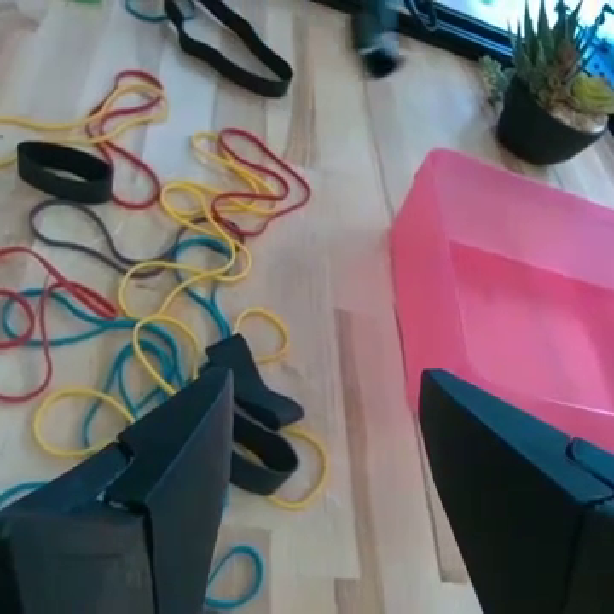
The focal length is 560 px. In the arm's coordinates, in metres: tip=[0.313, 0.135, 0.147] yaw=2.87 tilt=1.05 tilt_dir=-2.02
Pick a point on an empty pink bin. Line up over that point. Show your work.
Empty pink bin: at (582, 324)
Going straight down, the gripper lands at: (199, 576)
Error right in the picture ~ 0.282 m
Error up in the picture ~ 0.198 m
Picture right, in the arm's axes = (cos(yaw), sin(yaw)) = (cos(2.87), sin(2.87)) = (-0.963, 0.268)
Picture up, in the arm's axes = (-sin(yaw), cos(yaw)) = (-0.268, -0.963)
Move = error right * picture right + error up * picture up = 0.282 * (-0.963, 0.268) + 0.198 * (-0.268, -0.963) = (-0.325, -0.115) m
New position = tip + move = (0.313, 0.135) + (-0.325, -0.115) = (-0.012, 0.020) m
Length of the move = sqrt((-0.325)**2 + (-0.115)**2) = 0.345 m
Lined up before moving (within 0.02 m)? 0.345 >= 0.02, so no
